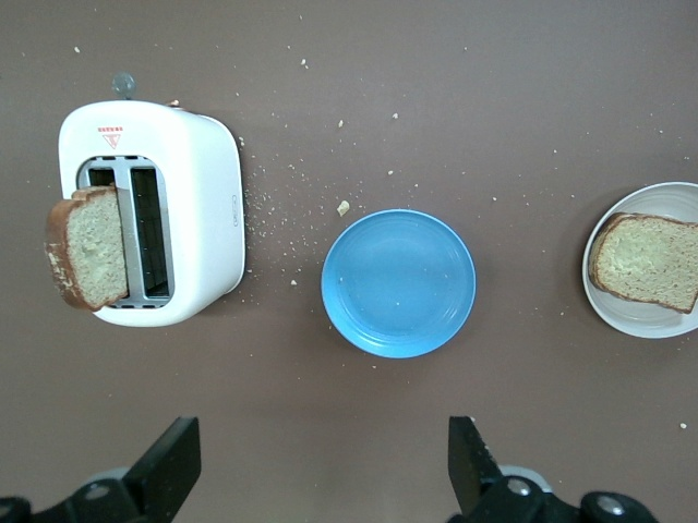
Input: To keep away from the toaster at pixel column 170, row 160, should the gripper head left or head right?
a) right
b) left
Output: a) right
Input: Does sliding the blue plate at pixel column 398, row 271 across to the slice at pixel column 83, row 223 bring it closer to the camera or take it farther from the camera?
a) farther
b) closer
Output: b) closer
Input: The blue plate at pixel column 398, row 271 stays put; if you carried the toaster at pixel column 170, row 160 there, would you move it right or left across the image?
a) right
b) left
Output: a) right
